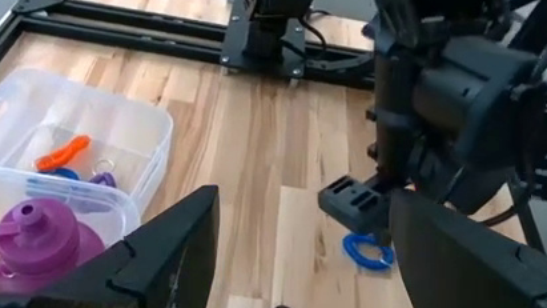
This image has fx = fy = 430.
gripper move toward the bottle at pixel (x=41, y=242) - left by 5.8 inches / down by 3.6 inches / forward by 5.0 inches
